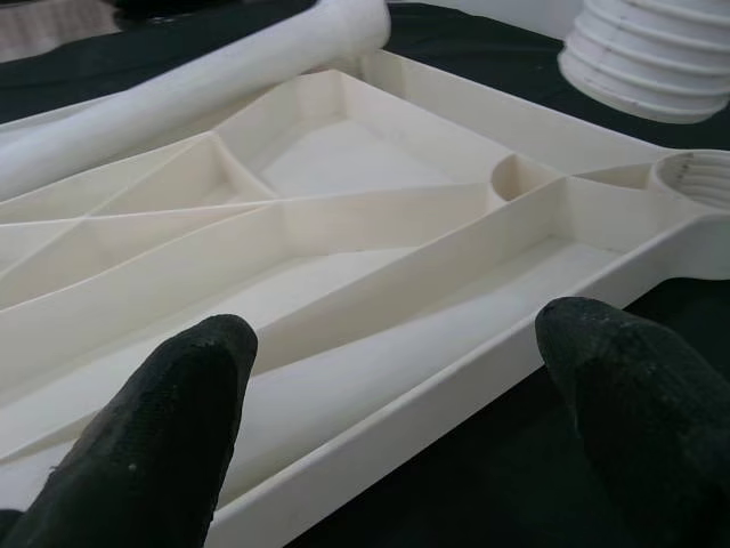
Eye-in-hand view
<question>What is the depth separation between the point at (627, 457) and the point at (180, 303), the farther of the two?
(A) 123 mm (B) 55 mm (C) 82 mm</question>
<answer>(A) 123 mm</answer>
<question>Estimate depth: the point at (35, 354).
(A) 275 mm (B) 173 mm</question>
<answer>(B) 173 mm</answer>
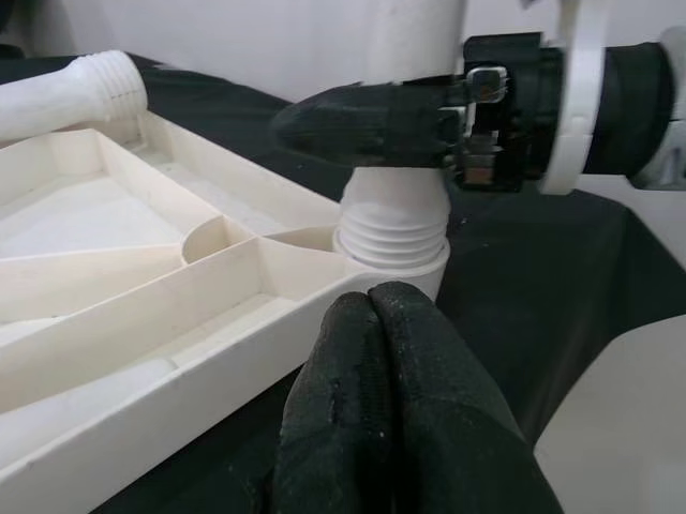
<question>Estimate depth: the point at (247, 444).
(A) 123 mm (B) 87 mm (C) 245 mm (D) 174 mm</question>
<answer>(D) 174 mm</answer>
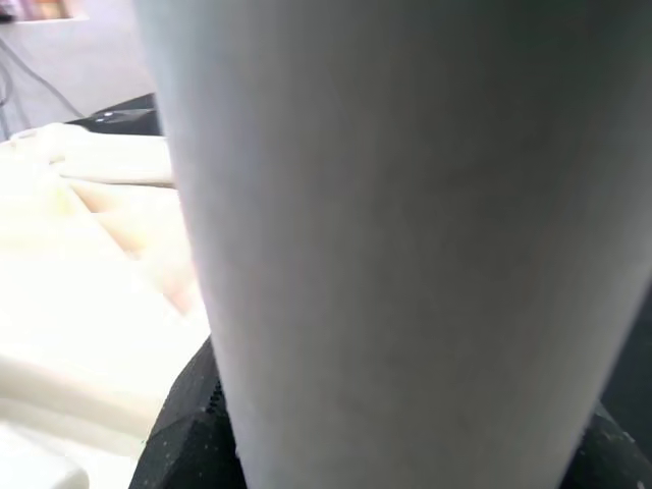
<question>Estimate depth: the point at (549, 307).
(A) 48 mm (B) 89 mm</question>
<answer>(A) 48 mm</answer>
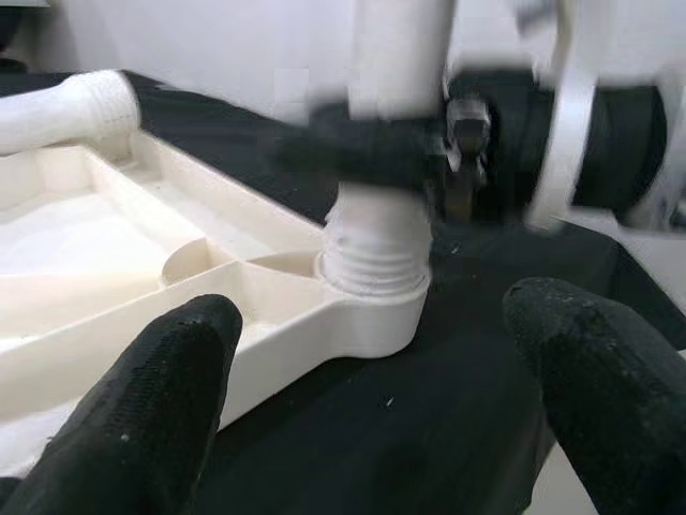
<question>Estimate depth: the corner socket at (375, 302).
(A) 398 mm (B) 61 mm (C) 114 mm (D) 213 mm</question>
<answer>(D) 213 mm</answer>
